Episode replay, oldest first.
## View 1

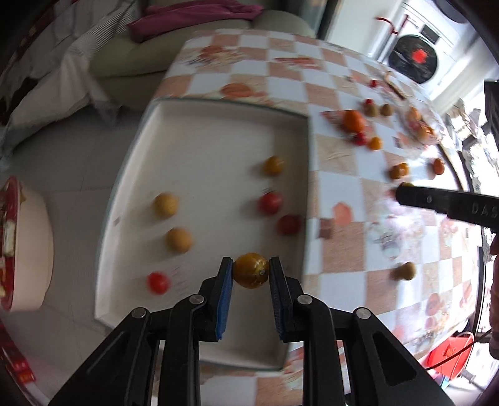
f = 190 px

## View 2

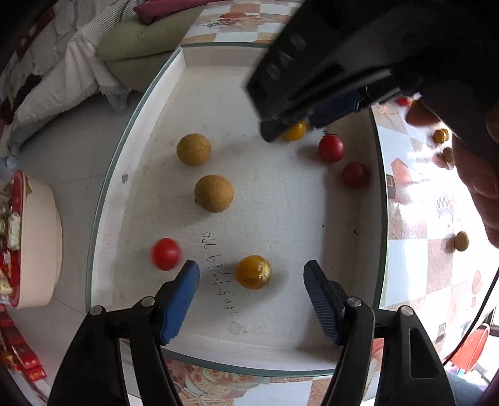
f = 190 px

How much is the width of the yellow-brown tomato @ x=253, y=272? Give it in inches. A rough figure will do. 1 inch
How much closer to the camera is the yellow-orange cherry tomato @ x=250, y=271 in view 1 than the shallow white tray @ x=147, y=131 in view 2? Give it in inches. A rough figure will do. 2 inches
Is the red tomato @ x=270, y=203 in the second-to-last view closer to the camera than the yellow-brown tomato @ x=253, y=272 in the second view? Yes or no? No
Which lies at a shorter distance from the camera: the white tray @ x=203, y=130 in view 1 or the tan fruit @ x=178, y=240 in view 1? The tan fruit
